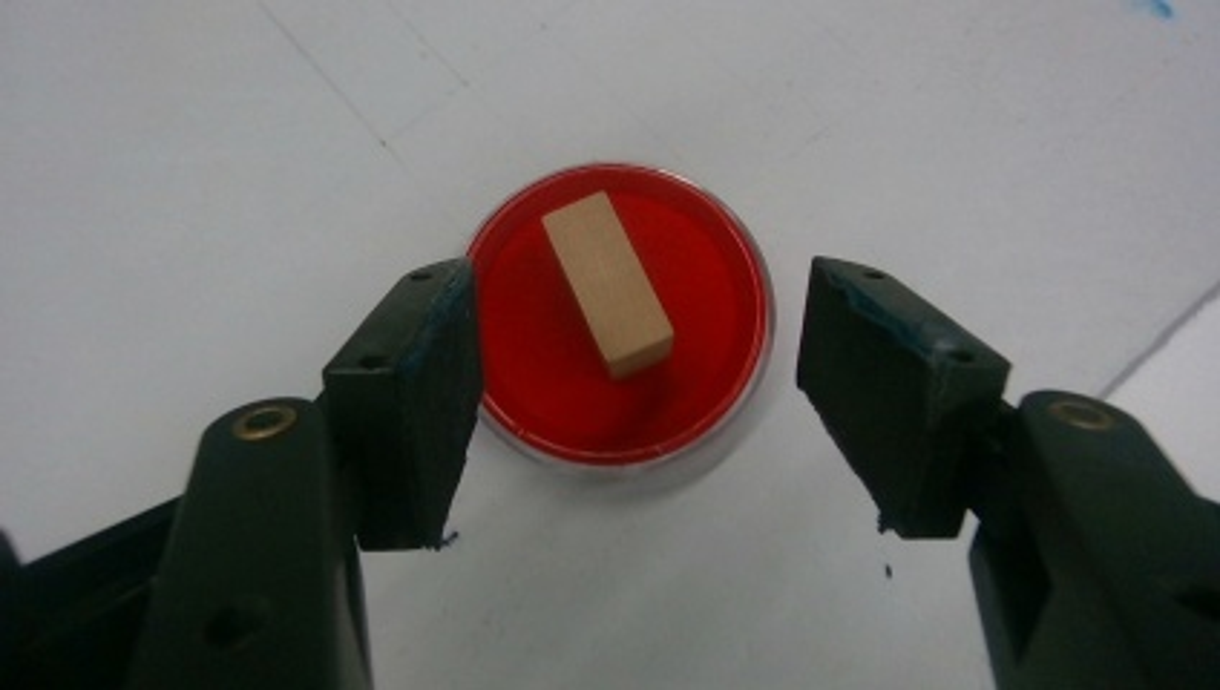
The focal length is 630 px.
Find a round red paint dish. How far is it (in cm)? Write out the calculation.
Position in the image: (585, 421)
Endpoints: (610, 166), (637, 466)
Span in pixels = sqrt((637 - 610)**2 + (466 - 166)**2) = 301 px
True span ~ 7.6 cm
Depth = focal length * true span / span in pixels = 630 * 7.6 / 301 = 15.9 cm
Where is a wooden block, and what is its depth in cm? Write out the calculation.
Position in the image: (591, 242)
Endpoints: (578, 299), (644, 269)
Span in pixels = sqrt((644 - 578)**2 + (299 - 269)**2) = 72 px
True span ~ 1.5 cm
Depth = focal length * true span / span in pixels = 630 * 1.5 / 72 = 13.1 cm
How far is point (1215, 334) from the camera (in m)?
0.156
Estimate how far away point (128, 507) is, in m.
0.160
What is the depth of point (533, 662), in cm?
14.6
